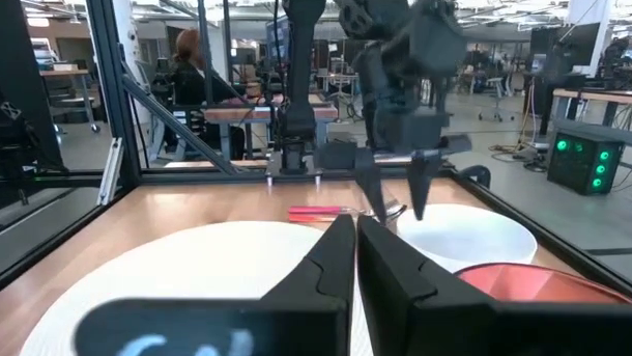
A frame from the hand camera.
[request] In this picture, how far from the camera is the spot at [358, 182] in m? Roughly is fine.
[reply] around 0.4 metres
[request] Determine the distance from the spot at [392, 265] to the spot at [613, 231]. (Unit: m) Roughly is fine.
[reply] around 2.8 metres
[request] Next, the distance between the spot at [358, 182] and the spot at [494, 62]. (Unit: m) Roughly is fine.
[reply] around 4.9 metres
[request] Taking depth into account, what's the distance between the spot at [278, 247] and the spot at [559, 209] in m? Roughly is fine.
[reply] around 2.7 metres
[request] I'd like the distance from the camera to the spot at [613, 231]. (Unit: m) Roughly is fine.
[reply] around 2.1 metres
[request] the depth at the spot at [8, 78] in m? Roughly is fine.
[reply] around 2.8 metres
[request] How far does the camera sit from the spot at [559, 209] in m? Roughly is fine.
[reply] around 2.5 metres
